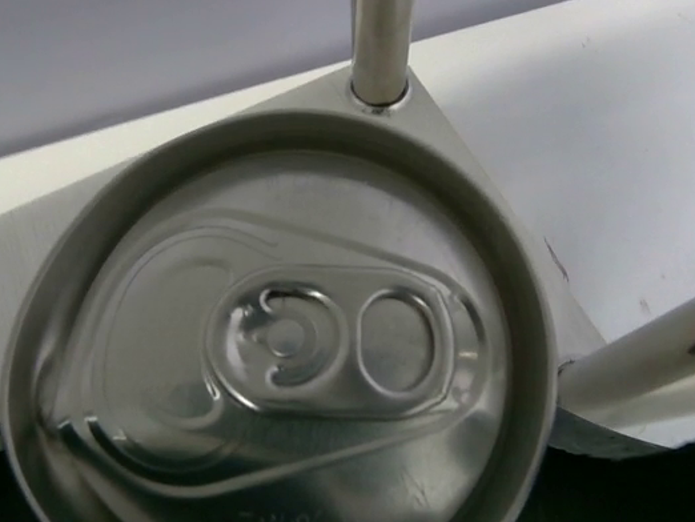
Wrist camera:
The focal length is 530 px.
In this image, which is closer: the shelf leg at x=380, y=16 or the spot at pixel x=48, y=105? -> shelf leg at x=380, y=16
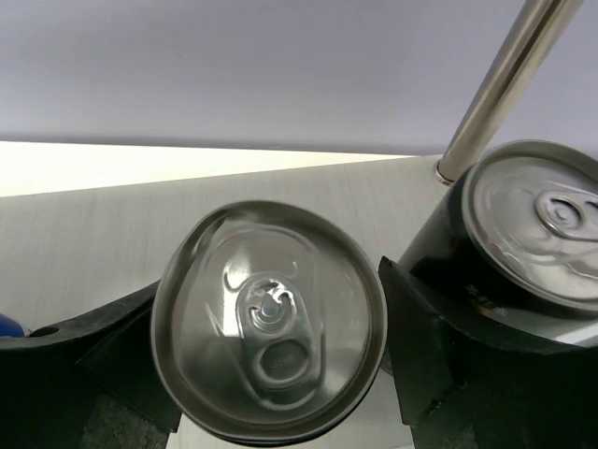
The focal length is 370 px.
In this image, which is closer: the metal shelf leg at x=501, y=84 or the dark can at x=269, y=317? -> dark can
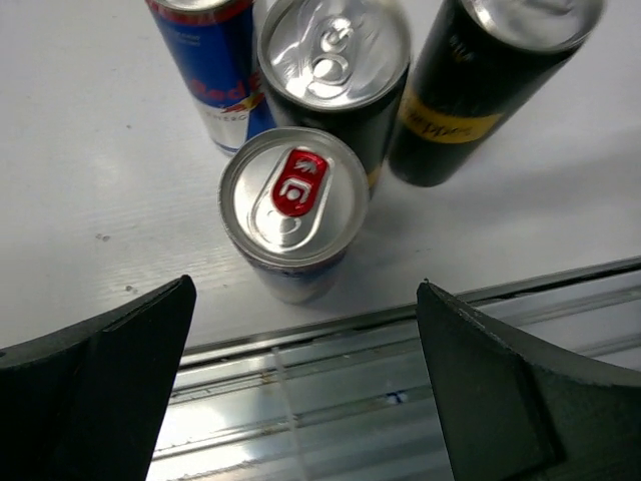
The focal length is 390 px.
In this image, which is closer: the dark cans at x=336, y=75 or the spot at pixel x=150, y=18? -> dark cans at x=336, y=75
